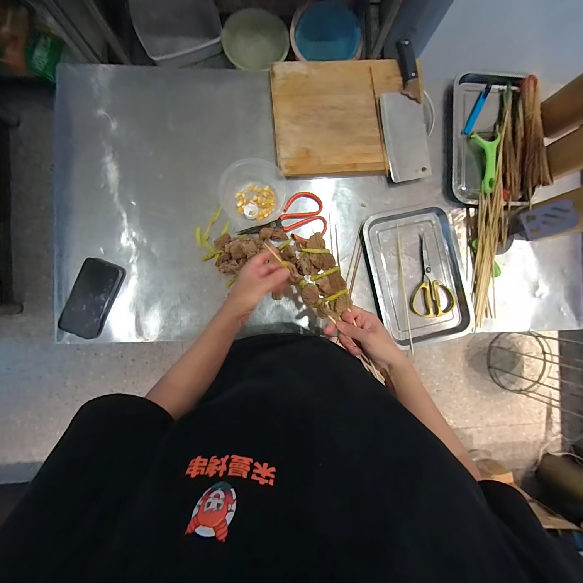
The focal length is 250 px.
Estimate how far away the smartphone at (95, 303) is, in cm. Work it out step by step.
Opposite edges: (108, 261), (76, 336)
True span across the view ≈ 16.6 cm
Span in the image = √((108 - 76)² + (336 - 261)²) = 82 px
Depth = focal length · true span / span in the image = 250 · 16.6 / 82 = 50.6 cm
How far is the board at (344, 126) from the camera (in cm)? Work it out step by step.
Opposite edges: (271, 90), (403, 90)
True span across the view ≈ 29.0 cm
Span in the image = 403 - 271 = 132 px
Depth = focal length · true span / span in the image = 250 · 29.0 / 132 = 54.9 cm
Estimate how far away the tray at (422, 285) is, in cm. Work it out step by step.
Opposite edges: (401, 211), (428, 340)
True span across the view ≈ 29.7 cm
Span in the image = √((428 - 401)² + (340 - 211)²) = 132 px
Depth = focal length · true span / span in the image = 250 · 29.7 / 132 = 56.2 cm
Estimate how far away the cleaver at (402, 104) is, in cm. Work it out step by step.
Opposite edges: (397, 42), (419, 179)
True span across the view ≈ 30.7 cm
Span in the image = √((419 - 397)² + (179 - 42)²) = 139 px
Depth = focal length · true span / span in the image = 250 · 30.7 / 139 = 55.2 cm
